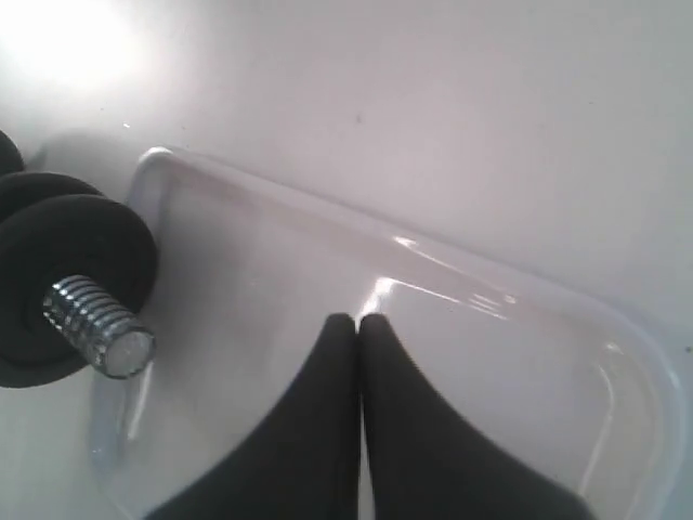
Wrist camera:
farther one between point x=104, y=178 and point x=658, y=31 = point x=104, y=178
plate position in the image = x=65, y=249
distance camera to point x=190, y=212 (mm) = 275
